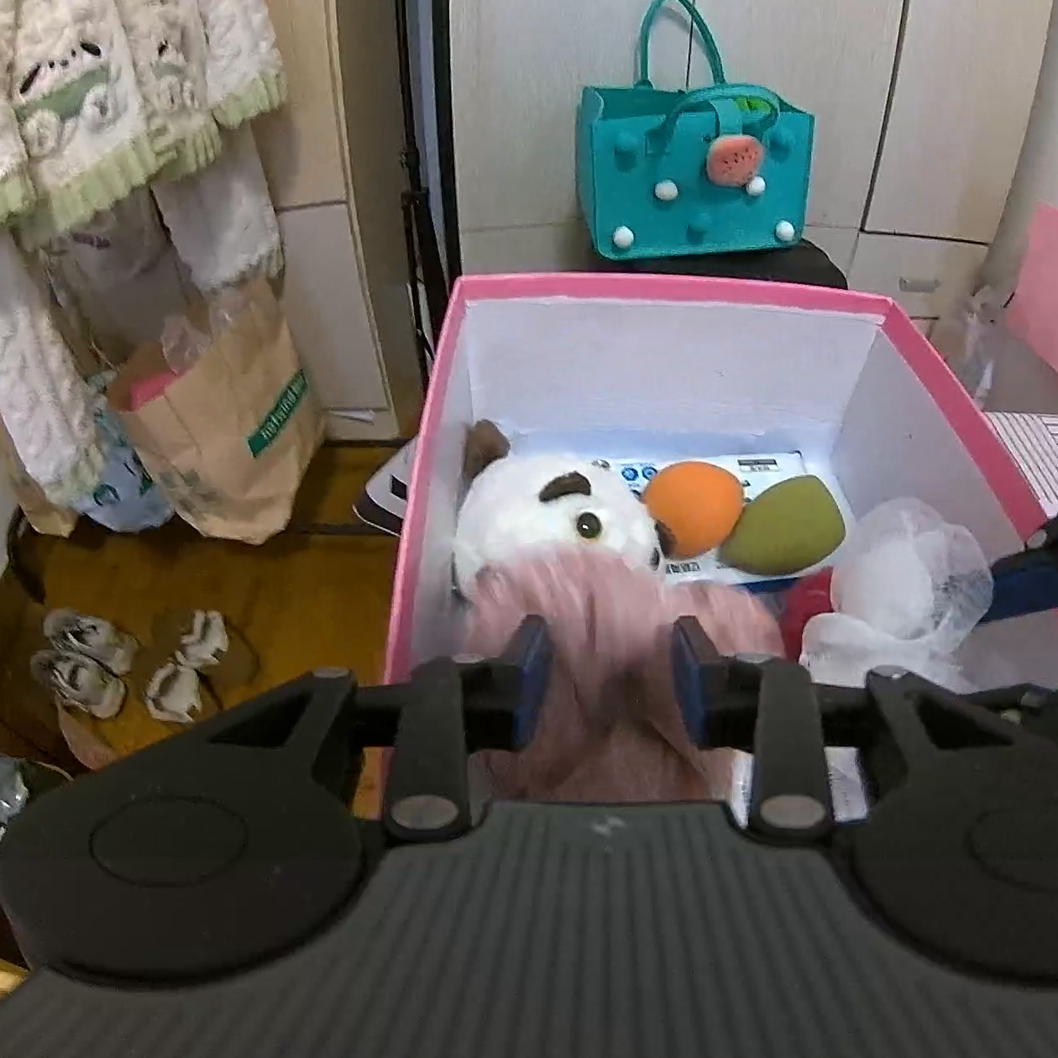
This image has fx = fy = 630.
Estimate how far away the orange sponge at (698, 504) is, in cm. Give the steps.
Actual size ≈ 4.0 cm
Opposite edges: (675, 463), (720, 544)
Size in the image = √((720 - 675)² + (544 - 463)²) = 93 px
Depth = focal length · actual size / size in the image = 630 · 4.0 / 93 = 27.1 cm
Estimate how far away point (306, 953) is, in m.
0.037
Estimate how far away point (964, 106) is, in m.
0.825
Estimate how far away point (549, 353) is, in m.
0.283
